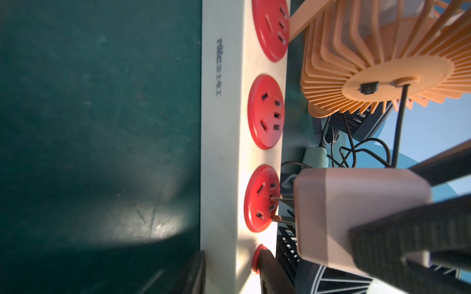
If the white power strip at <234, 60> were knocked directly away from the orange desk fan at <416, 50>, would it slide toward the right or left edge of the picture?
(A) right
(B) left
B
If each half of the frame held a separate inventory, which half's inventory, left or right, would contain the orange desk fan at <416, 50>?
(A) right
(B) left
A
